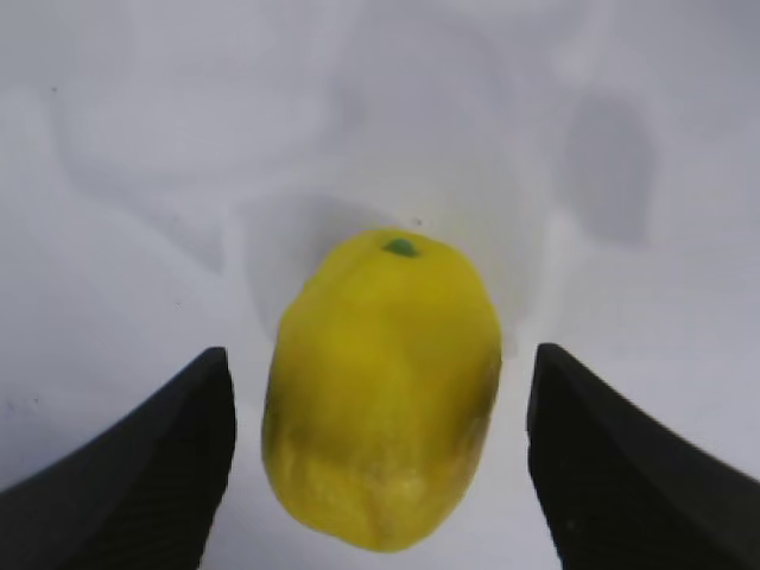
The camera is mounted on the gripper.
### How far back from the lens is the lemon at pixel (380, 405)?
104 mm

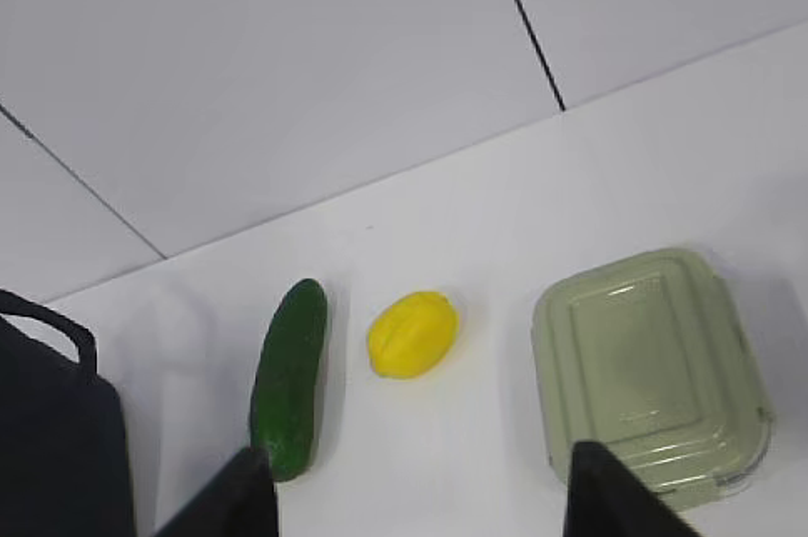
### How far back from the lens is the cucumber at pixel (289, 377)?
548 mm

